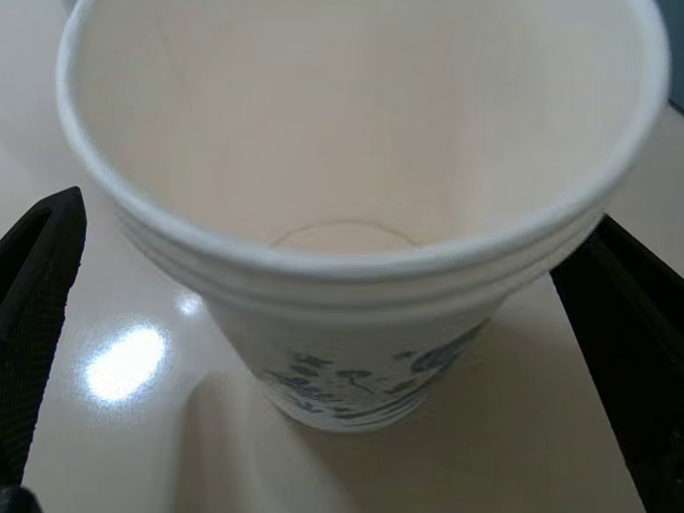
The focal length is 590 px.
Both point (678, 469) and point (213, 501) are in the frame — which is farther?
point (213, 501)

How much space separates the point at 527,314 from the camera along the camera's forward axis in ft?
0.58

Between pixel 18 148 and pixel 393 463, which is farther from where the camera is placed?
pixel 18 148

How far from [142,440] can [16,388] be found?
0.08 m

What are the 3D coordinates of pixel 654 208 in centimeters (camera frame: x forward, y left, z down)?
(19.5, -9.4, -1.5)

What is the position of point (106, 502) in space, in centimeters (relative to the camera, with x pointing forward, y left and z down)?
(15.0, 6.1, 6.4)

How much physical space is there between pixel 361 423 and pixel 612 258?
73 mm

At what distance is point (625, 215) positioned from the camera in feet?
0.64

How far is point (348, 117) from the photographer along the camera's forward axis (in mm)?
123

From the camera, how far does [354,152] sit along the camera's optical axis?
131mm

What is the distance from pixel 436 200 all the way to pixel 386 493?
74 mm

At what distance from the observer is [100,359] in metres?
0.17

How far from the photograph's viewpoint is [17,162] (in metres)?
0.21

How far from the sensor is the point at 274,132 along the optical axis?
4.80 inches

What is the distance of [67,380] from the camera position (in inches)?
6.58

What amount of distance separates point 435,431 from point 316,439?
0.03m

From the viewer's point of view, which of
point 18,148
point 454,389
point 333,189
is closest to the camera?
point 333,189
